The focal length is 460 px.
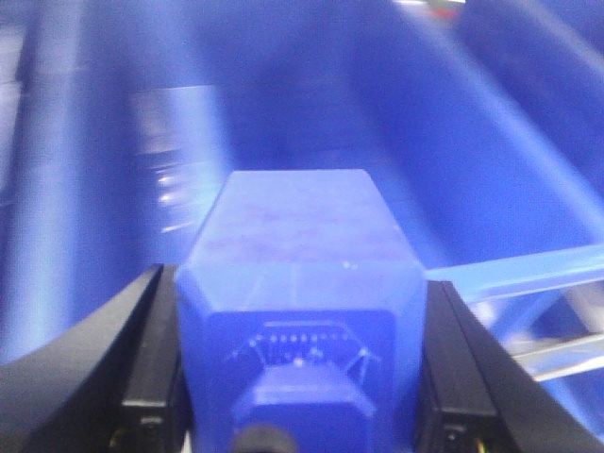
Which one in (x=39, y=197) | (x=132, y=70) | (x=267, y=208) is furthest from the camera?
(x=132, y=70)

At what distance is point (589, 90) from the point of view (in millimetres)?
436

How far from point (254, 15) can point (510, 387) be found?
0.540 m

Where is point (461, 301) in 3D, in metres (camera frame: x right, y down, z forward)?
(0.037, 0.021, 0.102)

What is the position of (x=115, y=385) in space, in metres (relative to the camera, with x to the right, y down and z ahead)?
(-0.030, 0.031, 0.080)

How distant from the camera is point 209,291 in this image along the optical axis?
0.247 feet

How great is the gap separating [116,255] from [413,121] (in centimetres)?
31.7

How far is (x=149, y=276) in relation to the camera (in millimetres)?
108

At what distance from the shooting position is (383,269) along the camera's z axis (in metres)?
0.079

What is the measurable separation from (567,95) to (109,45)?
485mm

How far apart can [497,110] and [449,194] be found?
0.098 meters

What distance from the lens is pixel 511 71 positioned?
20.70 inches

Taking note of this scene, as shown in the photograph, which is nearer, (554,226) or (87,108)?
(554,226)

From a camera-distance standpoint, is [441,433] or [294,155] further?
[294,155]

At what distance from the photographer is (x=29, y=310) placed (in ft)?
0.745

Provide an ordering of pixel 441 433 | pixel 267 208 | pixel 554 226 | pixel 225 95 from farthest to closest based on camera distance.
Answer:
1. pixel 225 95
2. pixel 554 226
3. pixel 267 208
4. pixel 441 433

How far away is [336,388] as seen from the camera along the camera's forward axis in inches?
2.94

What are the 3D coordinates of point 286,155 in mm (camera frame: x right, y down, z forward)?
(-6, -61, 560)

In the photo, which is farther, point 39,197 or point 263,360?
point 39,197

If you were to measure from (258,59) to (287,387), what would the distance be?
55.4 cm

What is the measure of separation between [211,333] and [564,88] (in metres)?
0.501

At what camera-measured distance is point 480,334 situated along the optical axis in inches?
3.61

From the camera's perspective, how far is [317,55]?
0.600 meters
